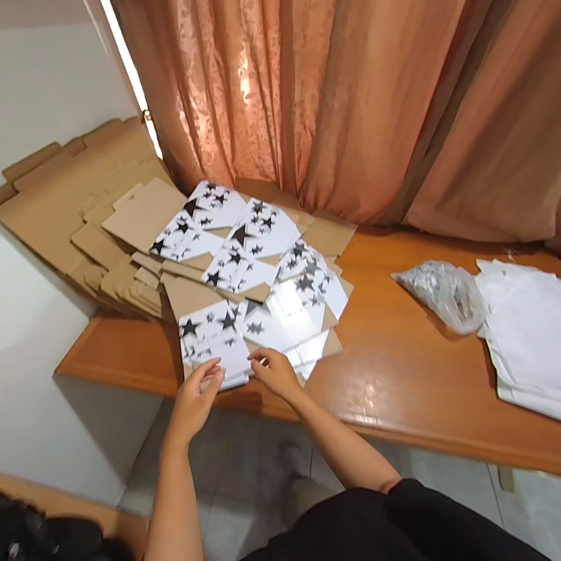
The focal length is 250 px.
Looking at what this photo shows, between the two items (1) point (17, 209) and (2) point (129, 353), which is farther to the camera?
(2) point (129, 353)

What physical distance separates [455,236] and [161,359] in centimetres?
116.2

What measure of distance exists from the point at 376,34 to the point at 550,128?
558mm

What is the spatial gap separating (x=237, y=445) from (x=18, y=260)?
1133mm

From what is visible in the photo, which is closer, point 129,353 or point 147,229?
point 129,353

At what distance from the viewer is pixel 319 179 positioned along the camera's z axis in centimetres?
96.5

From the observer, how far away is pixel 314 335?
0.732m

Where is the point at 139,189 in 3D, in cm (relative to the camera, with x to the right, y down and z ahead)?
(-46.6, -29.8, 82.5)

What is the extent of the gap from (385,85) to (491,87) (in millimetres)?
261

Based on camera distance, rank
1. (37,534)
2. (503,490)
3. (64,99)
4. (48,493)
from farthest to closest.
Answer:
(503,490) → (64,99) → (48,493) → (37,534)

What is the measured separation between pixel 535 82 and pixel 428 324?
0.674 meters

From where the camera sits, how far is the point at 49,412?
718 mm

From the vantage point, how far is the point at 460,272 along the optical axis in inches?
29.71

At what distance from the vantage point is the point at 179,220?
0.824 metres

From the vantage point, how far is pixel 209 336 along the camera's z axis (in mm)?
674

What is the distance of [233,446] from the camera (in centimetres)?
122.0

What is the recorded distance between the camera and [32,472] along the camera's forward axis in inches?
26.75

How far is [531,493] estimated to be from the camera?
1.169 meters

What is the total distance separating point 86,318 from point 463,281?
118.4 centimetres

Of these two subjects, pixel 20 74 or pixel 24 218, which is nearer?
pixel 24 218

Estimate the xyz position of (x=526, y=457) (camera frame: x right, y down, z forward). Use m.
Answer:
(0.594, 0.429, 0.607)

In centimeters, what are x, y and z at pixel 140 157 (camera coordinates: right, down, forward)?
(-48.1, -42.3, 86.4)

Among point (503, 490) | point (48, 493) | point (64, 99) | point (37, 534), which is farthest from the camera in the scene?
point (503, 490)
